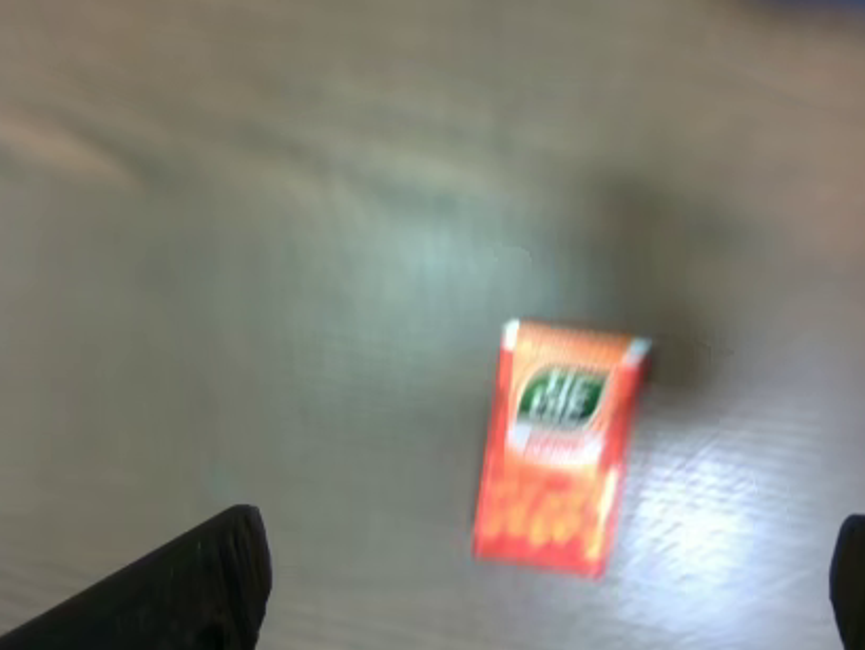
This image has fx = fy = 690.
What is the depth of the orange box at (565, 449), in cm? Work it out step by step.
Physical size: about 3.8 cm
Edge pixels: (487, 436), (625, 459)
Size in the image = sqrt((625 - 487)^2 + (459 - 436)^2) = 140 px
Depth = focal length * physical size / size in the image = 690 * 3.8 / 140 = 18.7 cm
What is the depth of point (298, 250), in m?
0.201
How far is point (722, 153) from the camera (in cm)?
19.2
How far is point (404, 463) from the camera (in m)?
0.202
